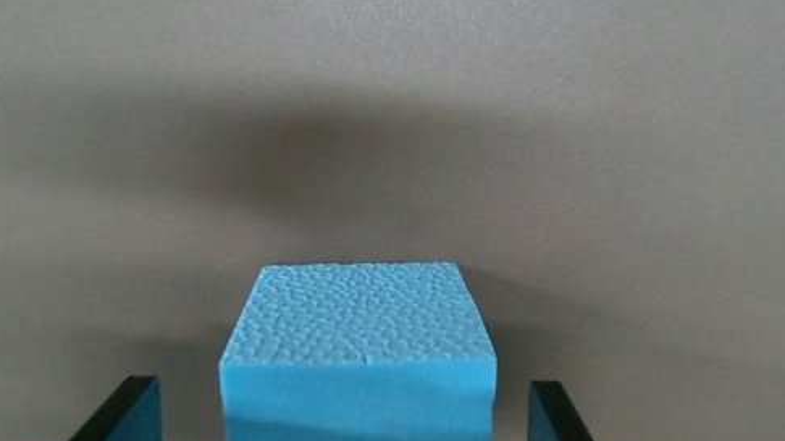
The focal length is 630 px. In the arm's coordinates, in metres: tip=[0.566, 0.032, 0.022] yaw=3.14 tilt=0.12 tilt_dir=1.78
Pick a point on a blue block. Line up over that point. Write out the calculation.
Blue block: pixel (357, 407)
Going straight down, the gripper lands at: (346, 392)
Offset right in the picture ≈ 0.004 m
Offset up in the picture ≈ 0.018 m, ignoring height (the point only appears below the landing spot because of the viewpoint)
Picture right, in the arm's axes = (cos(yaw), sin(yaw)) = (cos(3.14), sin(3.14)) = (-1.000, 0.002)
Picture up, in the arm's axes = (-sin(yaw), cos(yaw)) = (-0.002, -1.000)
Move = offset right × picture right + offset up × picture up = 0.004 × (-1.000, 0.002) + 0.018 × (-0.002, -1.000) = (-0.004, -0.018) m
Goal = tip + move = (0.566, 0.032) + (-0.004, -0.018) = (0.562, 0.014) m
Length of the move = √((-0.004)² + (-0.018)²) = 0.018 m
Lined up already (within 0.02 m)? 0.018 < 0.02, so yes
